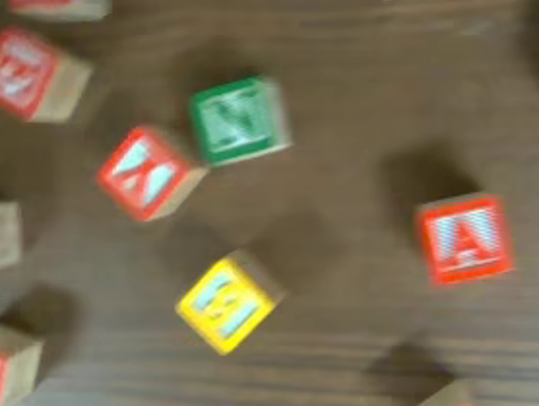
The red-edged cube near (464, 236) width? Around 3.2cm across.
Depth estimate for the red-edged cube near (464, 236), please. 24.6cm, roughly.
